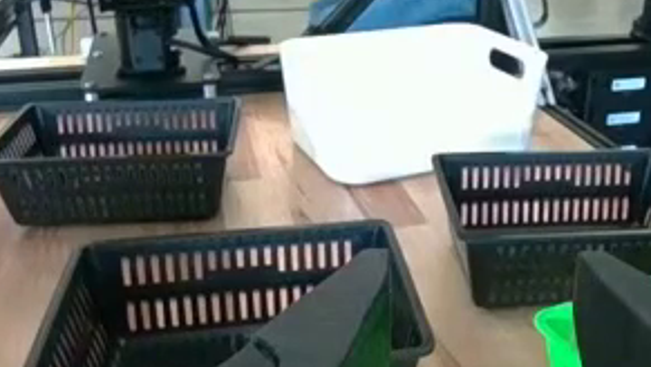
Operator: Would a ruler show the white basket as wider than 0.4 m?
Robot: nope
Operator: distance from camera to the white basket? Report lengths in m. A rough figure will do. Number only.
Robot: 0.55
